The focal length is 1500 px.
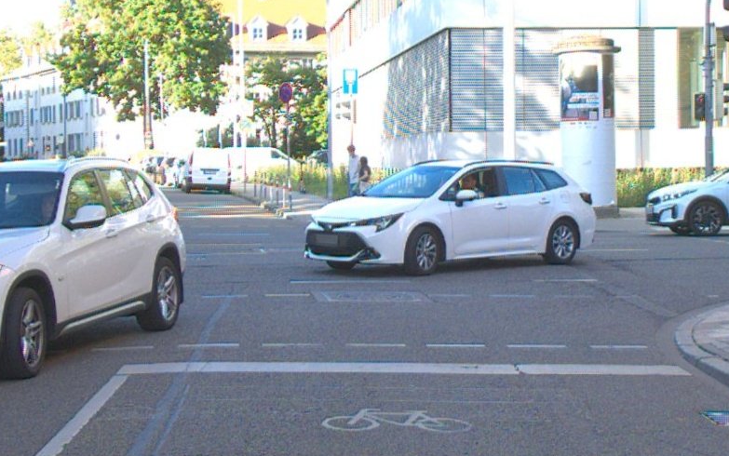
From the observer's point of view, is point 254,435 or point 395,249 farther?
point 395,249

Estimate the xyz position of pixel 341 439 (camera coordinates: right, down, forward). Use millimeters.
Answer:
(-130, 1121, 8425)

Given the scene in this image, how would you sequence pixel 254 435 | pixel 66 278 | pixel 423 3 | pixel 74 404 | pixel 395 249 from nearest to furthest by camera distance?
pixel 254 435 → pixel 74 404 → pixel 66 278 → pixel 395 249 → pixel 423 3

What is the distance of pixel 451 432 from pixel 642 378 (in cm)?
275

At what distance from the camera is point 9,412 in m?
9.55

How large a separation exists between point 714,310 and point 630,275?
12.3 feet

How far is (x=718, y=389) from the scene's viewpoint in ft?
34.5

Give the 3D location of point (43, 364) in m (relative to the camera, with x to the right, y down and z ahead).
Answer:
(-2.38, 0.96, 11.29)

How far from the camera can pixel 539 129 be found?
47111 millimetres

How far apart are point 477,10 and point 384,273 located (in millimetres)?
28085

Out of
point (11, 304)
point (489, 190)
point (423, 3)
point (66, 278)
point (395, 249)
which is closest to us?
point (11, 304)

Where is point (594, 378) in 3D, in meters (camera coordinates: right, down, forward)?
(1.67, 1.04, 10.95)

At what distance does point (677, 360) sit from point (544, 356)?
106 centimetres

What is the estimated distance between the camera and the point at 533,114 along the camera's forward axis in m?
47.2

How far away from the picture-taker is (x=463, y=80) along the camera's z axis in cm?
4695

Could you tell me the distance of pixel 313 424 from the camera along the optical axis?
8.86 m

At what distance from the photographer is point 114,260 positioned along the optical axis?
12551 mm

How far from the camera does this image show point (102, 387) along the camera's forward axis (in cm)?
1042

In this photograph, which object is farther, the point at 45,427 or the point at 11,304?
the point at 11,304

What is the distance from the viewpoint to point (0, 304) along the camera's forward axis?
10856 millimetres

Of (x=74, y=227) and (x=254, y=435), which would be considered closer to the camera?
(x=254, y=435)

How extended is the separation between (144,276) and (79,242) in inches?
48.8

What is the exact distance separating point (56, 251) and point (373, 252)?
8209 millimetres
